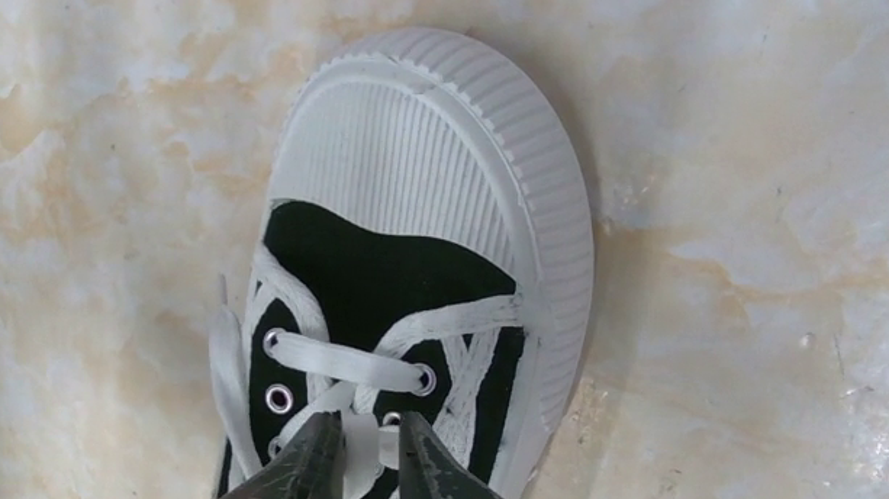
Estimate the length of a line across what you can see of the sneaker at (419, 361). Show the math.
Real size ~ 9.4 cm
Opposite edges: (247, 299), (562, 413)
Size in pixels = sqrt((562 - 247)**2 + (413 - 299)**2) = 335 px
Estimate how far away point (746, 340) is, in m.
0.16
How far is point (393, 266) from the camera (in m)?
0.16
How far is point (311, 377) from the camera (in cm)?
17.1
